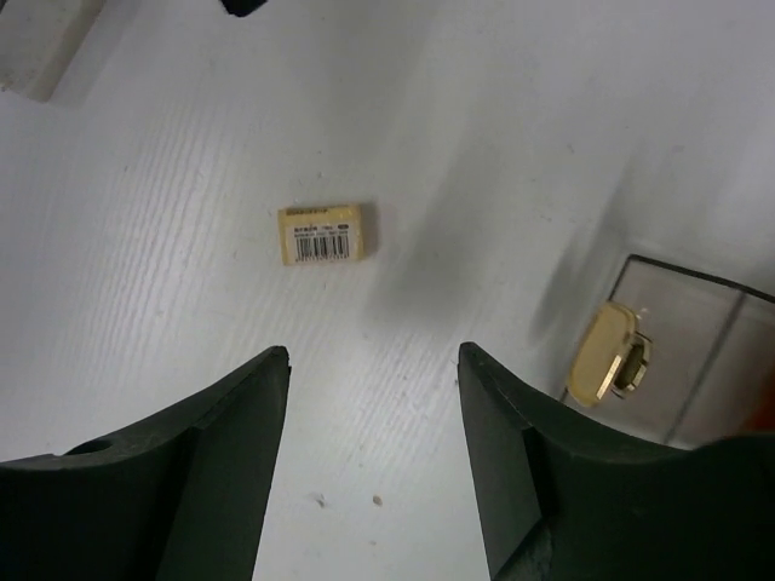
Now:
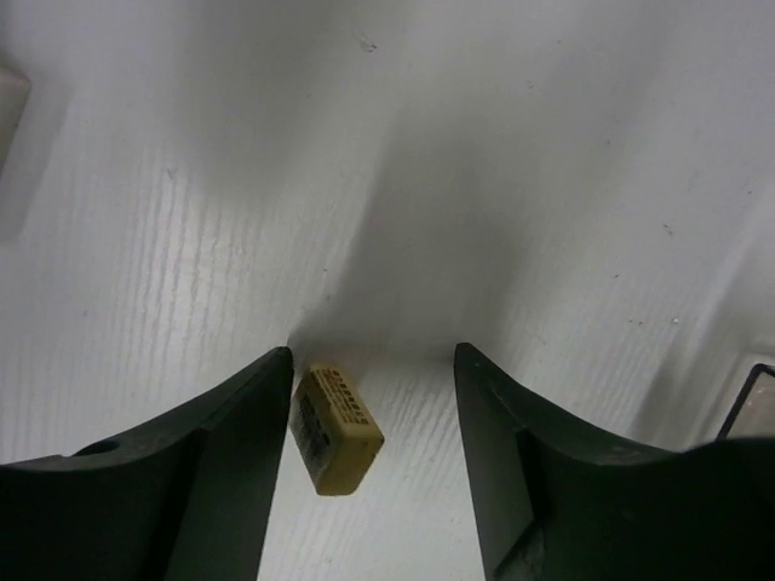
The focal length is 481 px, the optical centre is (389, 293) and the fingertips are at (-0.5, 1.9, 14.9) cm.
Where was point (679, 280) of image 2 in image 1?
[577, 188]
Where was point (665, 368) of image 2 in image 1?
[566, 258]
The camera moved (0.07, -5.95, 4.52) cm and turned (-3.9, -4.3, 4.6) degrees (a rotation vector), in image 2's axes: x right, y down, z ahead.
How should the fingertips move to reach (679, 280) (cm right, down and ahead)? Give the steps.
In image 1: (577, 188)
Lens distortion: small
Corrected for the turn = (577, 188) rotated by (3.9, 4.3, -4.6) degrees = (613, 132)
Shift in y = 132 - 280 = -148 px
Pixels from centre = 132 - 293 = -161 px
Depth = (focal length * move down - pixels from centre * move ahead) / shift = (481 * (-5.95) - (-161) * 4.52) / (-148) = (-2861.95 - (-727.72)) / (-148) = -2134.23 / (-148) = 14.4 cm
Right of the camera = (x - centre x) * depth / focal length = (679 - 389) * 14.4 / 481 = 8.7 cm
Down from the camera = (y - centre y) * depth / focal length = (280 - 293) * 14.4 / 481 = -0.4 cm
From the fingertips = (right, down, depth) - fingertips = (8.7, -0.4, 14.4) - (-0.5, 1.9, 14.9) = (9.2, -2.3, -0.5) cm
Between the fingers? no
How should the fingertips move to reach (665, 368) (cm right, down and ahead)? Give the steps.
In image 1: (566, 258)
Lens distortion: small
Corrected for the turn = (566, 258) rotated by (3.9, 4.3, -4.6) degrees = (605, 207)
Shift in y = 207 - 368 = -161 px
Pixels from centre = 207 - 293 = -86 px
Depth = (focal length * move down - pixels from centre * move ahead) / shift = (481 * (-5.95) - (-86) * 4.52) / (-161) = (-2861.95 - (-388.72)) / (-161) = -2473.23 / (-161) = 15.4 cm
Right of the camera = (x - centre x) * depth / focal length = (665 - 389) * 15.4 / 481 = 8.8 cm
Down from the camera = (y - centre y) * depth / focal length = (368 - 293) * 15.4 / 481 = 2.4 cm
From the fingertips = (right, down, depth) - fingertips = (8.8, 2.4, 15.4) - (-0.5, 1.9, 14.9) = (9.3, 0.5, 0.5) cm
Between the fingers? no
